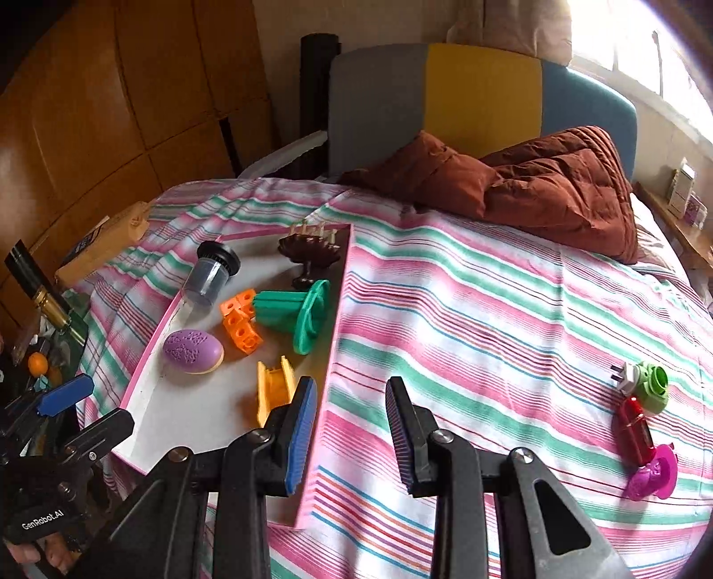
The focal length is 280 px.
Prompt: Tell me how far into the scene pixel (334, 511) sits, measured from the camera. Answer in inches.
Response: 5.6

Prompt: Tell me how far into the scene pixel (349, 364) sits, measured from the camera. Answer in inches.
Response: 8.6

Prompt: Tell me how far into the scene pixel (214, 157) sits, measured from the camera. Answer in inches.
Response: 38.2

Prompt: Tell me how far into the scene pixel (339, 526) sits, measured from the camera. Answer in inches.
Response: 5.3

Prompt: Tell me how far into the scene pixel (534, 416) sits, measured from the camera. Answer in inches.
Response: 6.7

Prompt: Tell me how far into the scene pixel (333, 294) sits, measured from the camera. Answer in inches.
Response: 9.8

